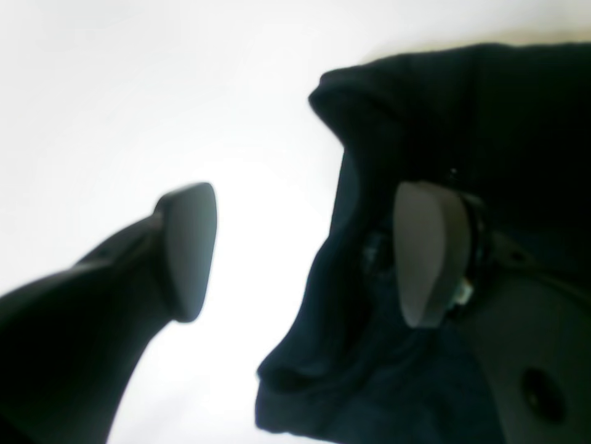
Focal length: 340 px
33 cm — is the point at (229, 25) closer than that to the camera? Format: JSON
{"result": true}
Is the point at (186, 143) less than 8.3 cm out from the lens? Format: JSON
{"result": false}
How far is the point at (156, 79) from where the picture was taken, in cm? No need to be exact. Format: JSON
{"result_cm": 20}
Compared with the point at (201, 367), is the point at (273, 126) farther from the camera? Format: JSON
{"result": false}
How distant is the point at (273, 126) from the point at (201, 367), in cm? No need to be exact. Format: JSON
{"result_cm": 16}
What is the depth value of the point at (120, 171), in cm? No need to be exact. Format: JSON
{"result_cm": 23}
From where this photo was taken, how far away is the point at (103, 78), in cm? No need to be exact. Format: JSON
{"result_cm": 22}
